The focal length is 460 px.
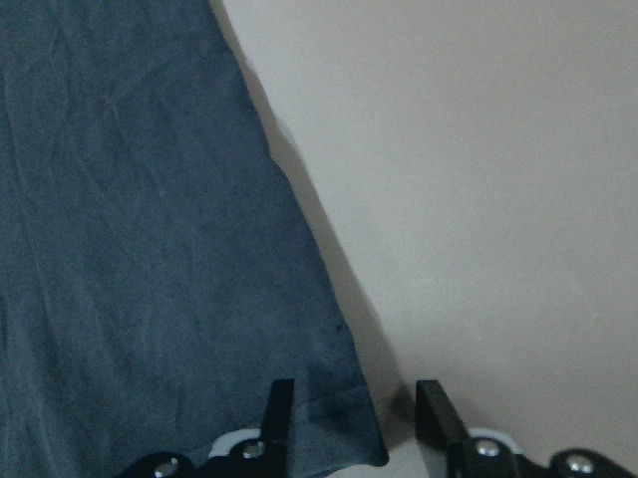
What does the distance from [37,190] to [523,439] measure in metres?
0.24

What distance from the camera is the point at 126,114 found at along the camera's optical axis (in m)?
0.22

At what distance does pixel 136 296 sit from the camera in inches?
7.93

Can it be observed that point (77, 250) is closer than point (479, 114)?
No

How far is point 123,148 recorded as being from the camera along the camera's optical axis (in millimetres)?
214

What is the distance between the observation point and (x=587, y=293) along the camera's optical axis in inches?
5.66

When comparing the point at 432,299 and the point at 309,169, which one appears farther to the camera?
the point at 309,169

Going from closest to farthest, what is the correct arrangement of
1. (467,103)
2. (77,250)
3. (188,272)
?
(467,103) < (188,272) < (77,250)

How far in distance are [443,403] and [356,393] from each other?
0.04 m

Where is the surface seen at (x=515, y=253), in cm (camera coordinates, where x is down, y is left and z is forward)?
(0.5, -6.5, 15.2)

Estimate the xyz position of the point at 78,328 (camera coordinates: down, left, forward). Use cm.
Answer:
(4.1, 10.9, 20.8)

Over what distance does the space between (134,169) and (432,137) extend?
13.3cm

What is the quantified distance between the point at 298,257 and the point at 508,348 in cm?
8.0

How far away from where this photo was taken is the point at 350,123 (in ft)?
0.58

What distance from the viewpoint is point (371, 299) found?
0.547ft

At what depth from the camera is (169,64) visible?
0.21 m

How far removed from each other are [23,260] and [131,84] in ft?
0.33

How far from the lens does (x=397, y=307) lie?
0.535 ft

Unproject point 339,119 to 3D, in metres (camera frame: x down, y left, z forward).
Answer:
(-0.046, -0.007, 0.180)

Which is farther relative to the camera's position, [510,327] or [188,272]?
[188,272]

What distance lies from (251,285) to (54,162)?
5.01 inches

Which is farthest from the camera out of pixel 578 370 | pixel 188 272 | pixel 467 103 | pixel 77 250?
pixel 77 250

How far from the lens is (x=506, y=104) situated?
159mm
